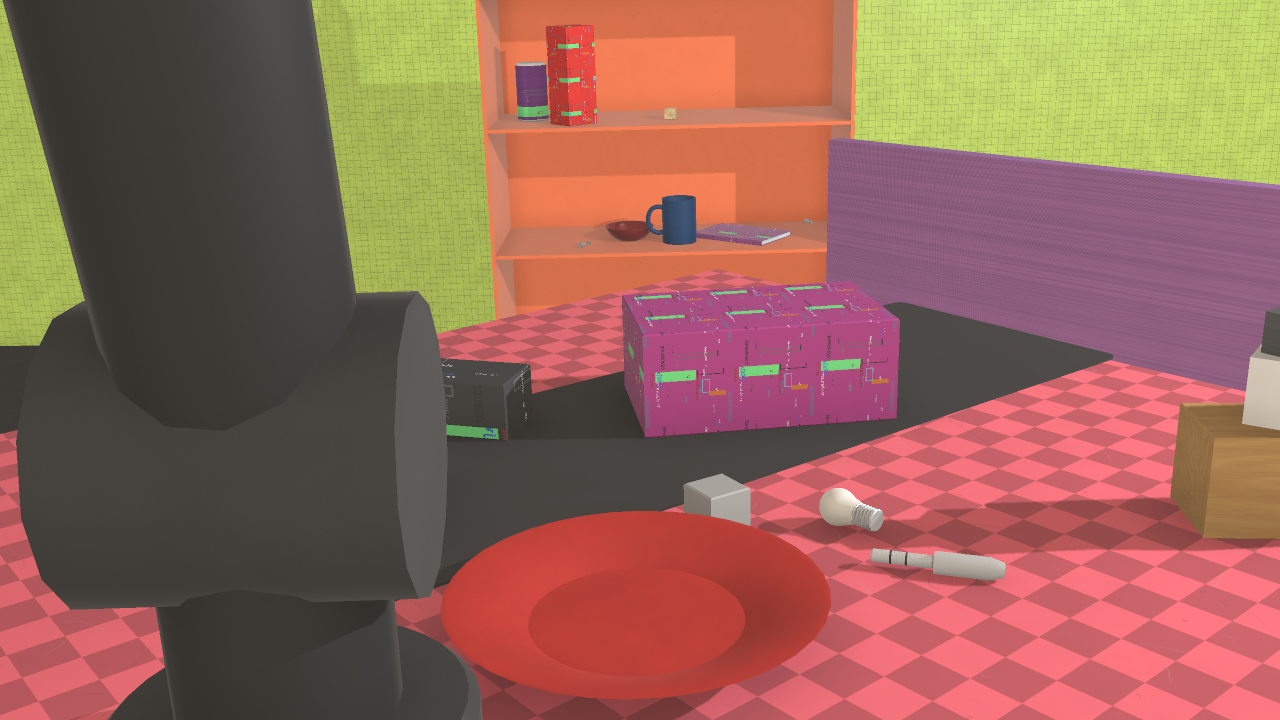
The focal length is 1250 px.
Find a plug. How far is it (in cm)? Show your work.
Position in the image: (945, 563)
Edge pixels: (870, 554), (1004, 570)
Span in pixels = sqrt((1004 - 870)**2 + (570 - 554)**2) = 135 px
Real span ~ 6.2 cm
Depth = focal length * real span / span in pixels = 1250 * 6.2 / 135 = 57.4 cm
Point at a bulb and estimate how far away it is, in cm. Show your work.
Position in the image: (849, 510)
Edge pixels: (822, 497), (877, 529)
Span in pixels = sqrt((877 - 822)**2 + (529 - 497)**2) = 64 px
Real span ~ 3.3 cm
Depth = focal length * real span / span in pixels = 1250 * 3.3 / 64 = 64.5 cm
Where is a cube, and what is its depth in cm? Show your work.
Position in the image: (718, 498)
Edge pixels: (684, 489), (749, 502)
Span in pixels = sqrt((749 - 684)**2 + (502 - 489)**2) = 66 px
Real span ~ 3.4 cm
Depth = focal length * real span / span in pixels = 1250 * 3.4 / 66 = 64.4 cm
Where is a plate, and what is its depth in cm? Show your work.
Position in the image: (635, 605)
Edge pixels: (441, 615), (829, 594)
Span in pixels = sqrt((829 - 441)**2 + (615 - 594)**2) = 389 px
Real span ~ 16.8 cm
Depth = focal length * real span / span in pixels = 1250 * 16.8 / 389 = 54.0 cm
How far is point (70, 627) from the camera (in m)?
0.568
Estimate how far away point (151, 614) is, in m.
0.577
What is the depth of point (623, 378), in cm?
88.7
